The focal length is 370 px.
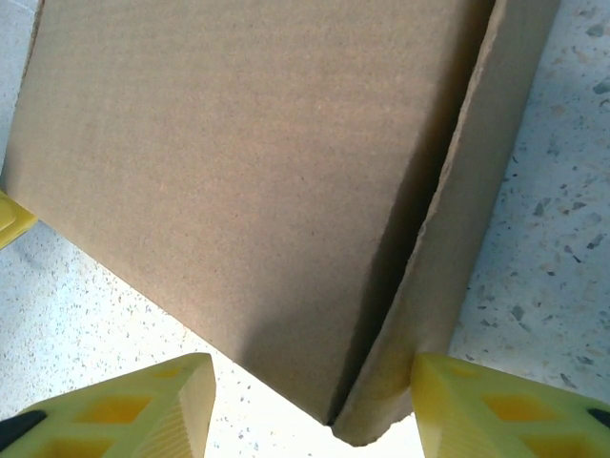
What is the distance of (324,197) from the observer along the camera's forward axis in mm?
89

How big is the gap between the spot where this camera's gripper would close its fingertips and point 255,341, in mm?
16

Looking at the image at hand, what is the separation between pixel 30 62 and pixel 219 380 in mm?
225

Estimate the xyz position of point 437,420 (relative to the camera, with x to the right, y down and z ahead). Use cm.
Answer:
(2.7, 3.8, 7.6)

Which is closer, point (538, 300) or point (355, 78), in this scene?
point (355, 78)

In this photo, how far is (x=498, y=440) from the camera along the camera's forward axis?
0.056 m

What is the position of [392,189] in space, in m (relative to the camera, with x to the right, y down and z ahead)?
(0.018, -0.009, 0.079)

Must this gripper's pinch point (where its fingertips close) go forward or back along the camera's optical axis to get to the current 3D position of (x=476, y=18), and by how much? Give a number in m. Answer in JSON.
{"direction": "back", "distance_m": 0.017}

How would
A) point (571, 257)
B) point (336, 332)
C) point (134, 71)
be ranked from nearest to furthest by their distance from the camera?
1. point (336, 332)
2. point (571, 257)
3. point (134, 71)

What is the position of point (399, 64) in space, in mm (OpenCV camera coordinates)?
(20, -37, 81)

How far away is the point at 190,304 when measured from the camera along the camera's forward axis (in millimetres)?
114

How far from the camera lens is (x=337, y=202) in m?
0.087

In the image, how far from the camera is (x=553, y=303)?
0.346ft

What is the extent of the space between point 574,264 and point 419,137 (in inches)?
2.55

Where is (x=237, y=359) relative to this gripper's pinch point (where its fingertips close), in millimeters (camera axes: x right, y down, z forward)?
(-20, -1, 7)

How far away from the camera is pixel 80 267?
28.3 centimetres

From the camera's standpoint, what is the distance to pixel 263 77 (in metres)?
0.105

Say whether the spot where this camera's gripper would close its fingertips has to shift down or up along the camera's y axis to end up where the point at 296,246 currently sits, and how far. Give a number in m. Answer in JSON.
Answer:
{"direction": "up", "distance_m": 0.031}

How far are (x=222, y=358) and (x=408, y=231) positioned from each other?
0.135 meters

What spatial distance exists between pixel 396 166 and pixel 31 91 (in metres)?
0.246

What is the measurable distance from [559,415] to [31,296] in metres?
0.400

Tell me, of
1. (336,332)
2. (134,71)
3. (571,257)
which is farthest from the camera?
(134,71)

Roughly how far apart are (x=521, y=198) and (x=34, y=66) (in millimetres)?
272

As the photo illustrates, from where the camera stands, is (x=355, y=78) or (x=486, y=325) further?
(x=486, y=325)

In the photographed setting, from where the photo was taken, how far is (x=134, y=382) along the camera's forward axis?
7.5 centimetres

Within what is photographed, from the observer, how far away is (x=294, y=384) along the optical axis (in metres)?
0.088

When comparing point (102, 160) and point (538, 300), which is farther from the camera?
point (102, 160)
